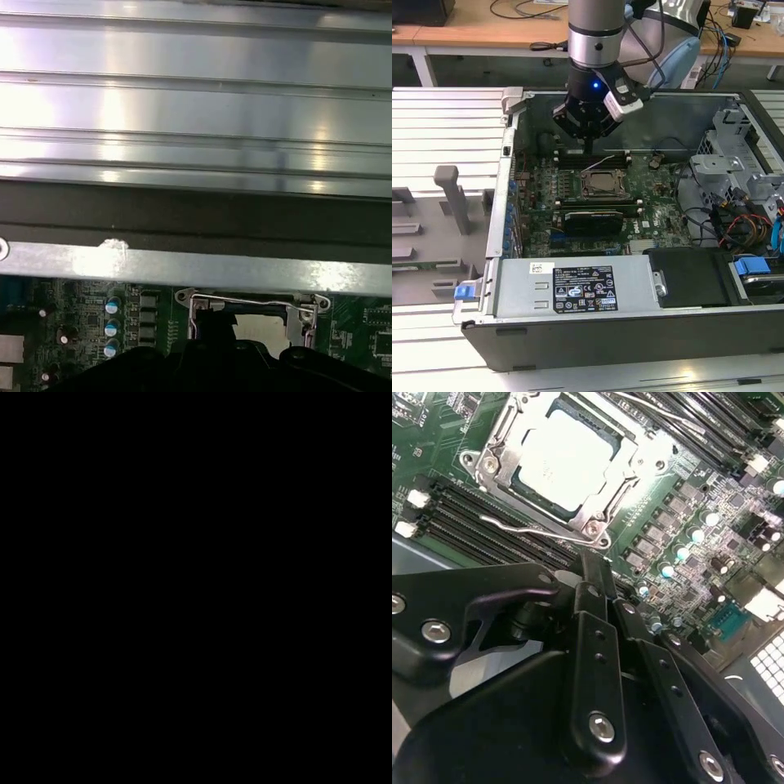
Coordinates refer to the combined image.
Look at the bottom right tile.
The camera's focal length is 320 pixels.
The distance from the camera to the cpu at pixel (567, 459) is 7.0 in.
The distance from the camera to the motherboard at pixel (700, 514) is 8.2 in.
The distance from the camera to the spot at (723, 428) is 7.2 in.
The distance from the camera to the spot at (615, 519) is 8.1 in.
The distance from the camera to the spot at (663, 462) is 7.5 in.
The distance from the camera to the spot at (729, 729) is 3.7 in.
